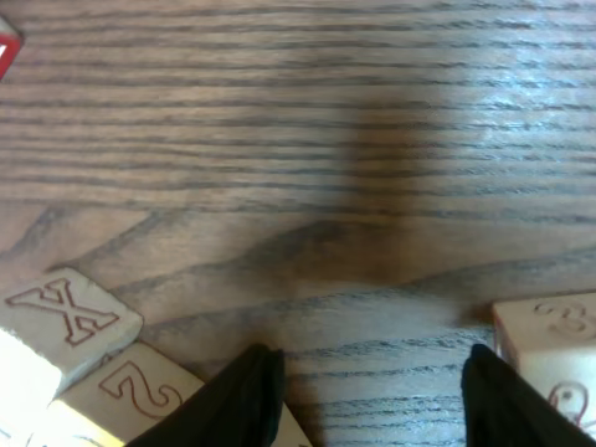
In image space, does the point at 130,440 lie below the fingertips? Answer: Yes.
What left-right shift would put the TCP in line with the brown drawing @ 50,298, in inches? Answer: Roughly 3.2 in to the left for the brown drawing @ 50,298.
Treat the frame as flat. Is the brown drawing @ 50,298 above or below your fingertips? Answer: In the frame, the brown drawing @ 50,298 is above the fingertips.
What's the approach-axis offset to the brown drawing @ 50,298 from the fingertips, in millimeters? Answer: Around 16 mm to go.
